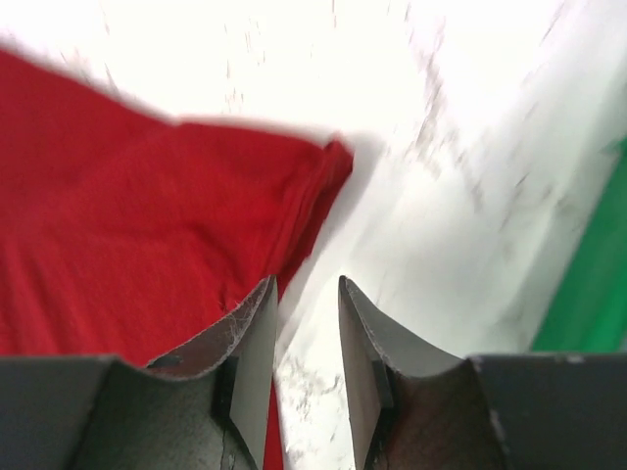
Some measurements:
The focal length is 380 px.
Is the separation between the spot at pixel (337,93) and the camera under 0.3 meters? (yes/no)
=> yes
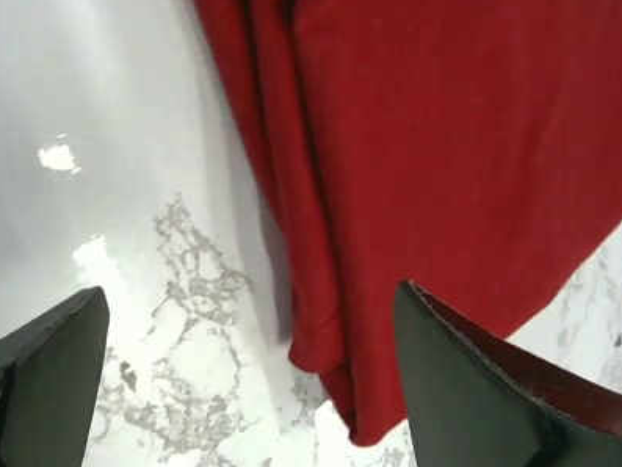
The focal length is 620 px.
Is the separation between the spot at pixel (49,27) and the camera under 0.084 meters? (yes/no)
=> no
